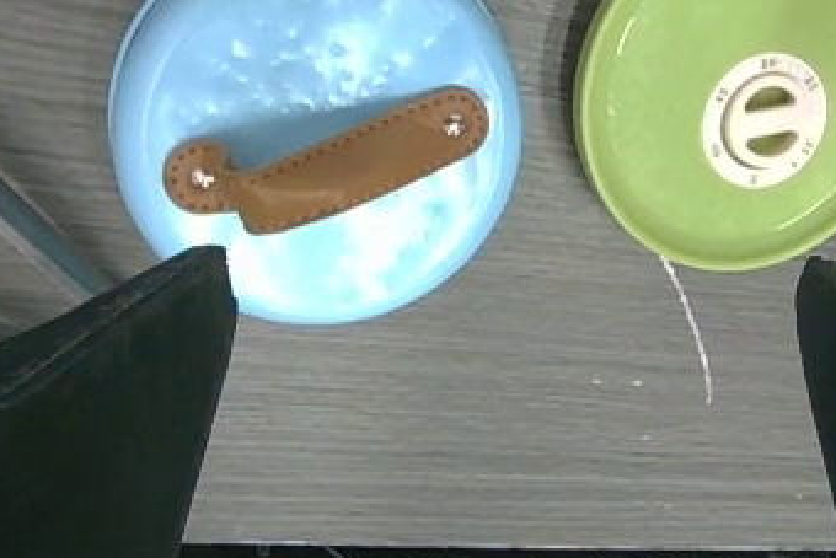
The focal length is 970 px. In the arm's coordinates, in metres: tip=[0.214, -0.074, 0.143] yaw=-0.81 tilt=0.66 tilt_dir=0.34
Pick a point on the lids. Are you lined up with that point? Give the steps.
Lids: pixel (315, 116)
Where the gripper would land, going straight down: (393, 116)
Offset right in the picture ≈ -0.019 m
Offset up in the picture ≈ 0.000 m
Picture right, in the arm's axes = (cos(yaw), sin(yaw)) = (cos(-0.81), sin(-0.81)) = (0.689, -0.724)
Picture up, in the arm's axes = (-sin(yaw), cos(yaw)) = (0.724, 0.689)
Move = offset right * picture right + offset up * picture up = -0.019 * (0.689, -0.724) + 0.000 * (0.724, 0.689) = (-0.013, 0.014) m
New position = tip + move = (0.214, -0.074) + (-0.013, 0.014) = (0.201, -0.060) m
Distance to move = sqrt((-0.013)^2 + 0.014^2) = 0.019 m
Lined up (within 0.02 m)? 0.019 < 0.02, so yes
